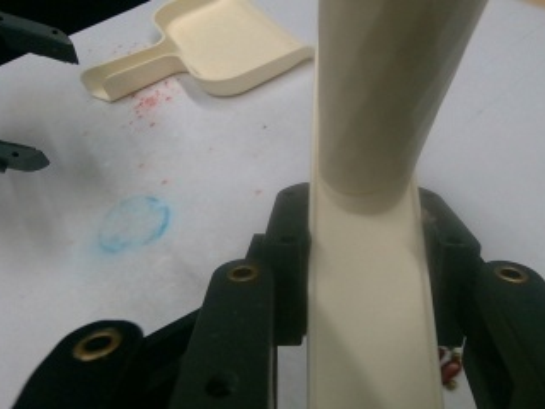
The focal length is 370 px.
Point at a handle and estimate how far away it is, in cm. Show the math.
Location: (123, 75)
Endpoints: (88, 90), (176, 53)
Size in pixels = √((176 − 88)² + (90 − 53)²) = 95 px
Physical size ≈ 8.4 cm
Distance = focal length × physical size / size in pixels = 370 × 8.4 / 95 = 32.7 cm
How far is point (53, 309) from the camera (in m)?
0.216
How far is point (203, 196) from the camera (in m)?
0.253
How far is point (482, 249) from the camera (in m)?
0.207
